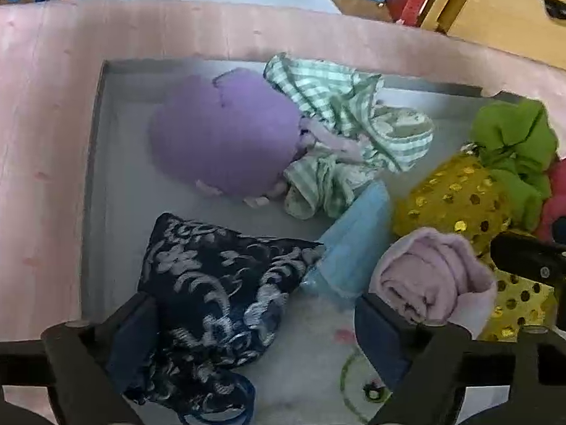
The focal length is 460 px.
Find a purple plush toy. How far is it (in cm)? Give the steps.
Location: (229, 133)
Edges: (160, 106), (297, 153)
Size in the image = sqrt((297 - 160)^2 + (153 - 106)^2) = 145 px
True size: about 7.6 cm
Distance from the camera = focal length * true size / size in the image = 460 * 7.6 / 145 = 24.1 cm
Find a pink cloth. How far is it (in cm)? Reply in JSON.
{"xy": [432, 278], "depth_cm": 19.2}
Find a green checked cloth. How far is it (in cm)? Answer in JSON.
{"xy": [332, 94], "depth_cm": 23.5}
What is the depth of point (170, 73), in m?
0.250
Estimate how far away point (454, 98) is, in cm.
29.9
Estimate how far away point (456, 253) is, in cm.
19.4
